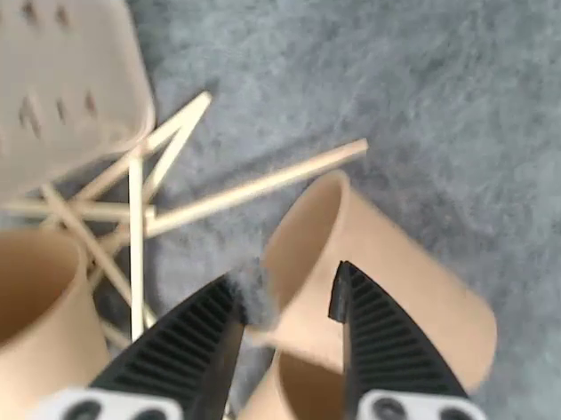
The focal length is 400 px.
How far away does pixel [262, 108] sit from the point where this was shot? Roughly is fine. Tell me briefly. The camera sees pixel [262, 108] at a depth of 18 centimetres.
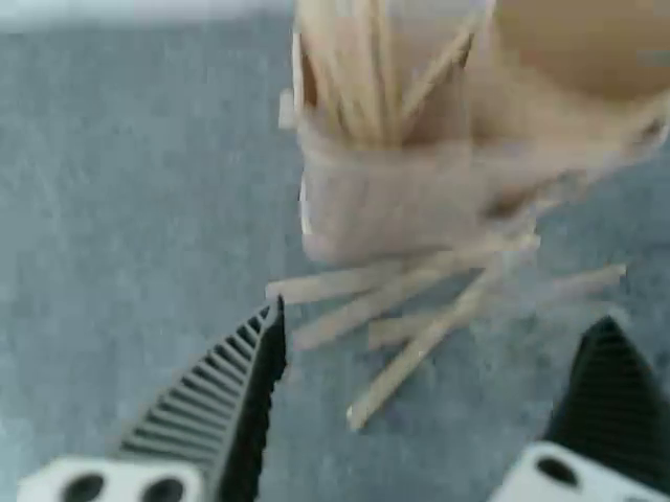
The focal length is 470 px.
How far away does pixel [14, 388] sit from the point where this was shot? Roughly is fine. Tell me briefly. The camera sees pixel [14, 388] at a depth of 29 centimetres.
